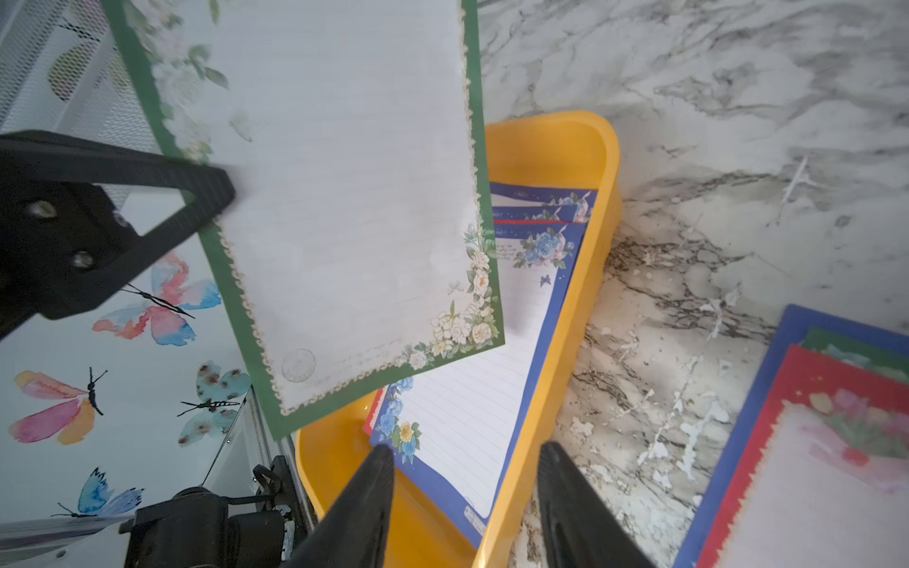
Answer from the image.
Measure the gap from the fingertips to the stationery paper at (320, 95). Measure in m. The stationery paper at (320, 95) is 0.147m away.
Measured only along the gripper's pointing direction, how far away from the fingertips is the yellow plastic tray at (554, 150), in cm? The yellow plastic tray at (554, 150) is 22.4cm ahead.
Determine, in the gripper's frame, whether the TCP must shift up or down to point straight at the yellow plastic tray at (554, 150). It's up.
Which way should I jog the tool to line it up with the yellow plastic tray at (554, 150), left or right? The yellow plastic tray at (554, 150)? right.
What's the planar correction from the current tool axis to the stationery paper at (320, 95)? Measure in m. The gripper should go 0.061m to the left and 0.094m up.
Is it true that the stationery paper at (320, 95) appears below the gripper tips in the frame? No.
